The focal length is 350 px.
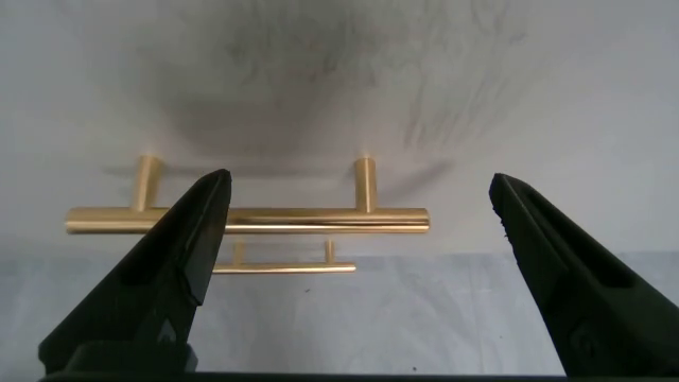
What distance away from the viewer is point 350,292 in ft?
1.833

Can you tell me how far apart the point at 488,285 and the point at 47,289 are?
686mm

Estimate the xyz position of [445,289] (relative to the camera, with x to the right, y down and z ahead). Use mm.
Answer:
(178, 163, 576)

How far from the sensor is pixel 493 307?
0.578 meters

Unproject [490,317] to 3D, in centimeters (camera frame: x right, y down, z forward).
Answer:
(25.5, 21.1, 57.5)

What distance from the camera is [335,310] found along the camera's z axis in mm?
551

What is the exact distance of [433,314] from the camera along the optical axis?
0.568m

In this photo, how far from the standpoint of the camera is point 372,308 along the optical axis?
1.833 ft

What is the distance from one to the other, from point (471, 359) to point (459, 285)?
11.8cm

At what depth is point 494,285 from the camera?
584mm

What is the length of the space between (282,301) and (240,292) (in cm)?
6.7

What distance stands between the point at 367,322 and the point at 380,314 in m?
0.024

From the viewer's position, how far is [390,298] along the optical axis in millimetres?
564

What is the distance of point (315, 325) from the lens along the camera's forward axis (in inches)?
21.42

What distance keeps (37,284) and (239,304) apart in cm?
29.3

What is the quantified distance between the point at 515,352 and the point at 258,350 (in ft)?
1.369

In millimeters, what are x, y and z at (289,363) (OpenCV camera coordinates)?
(-75, 264, 530)

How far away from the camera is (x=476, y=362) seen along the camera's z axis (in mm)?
563
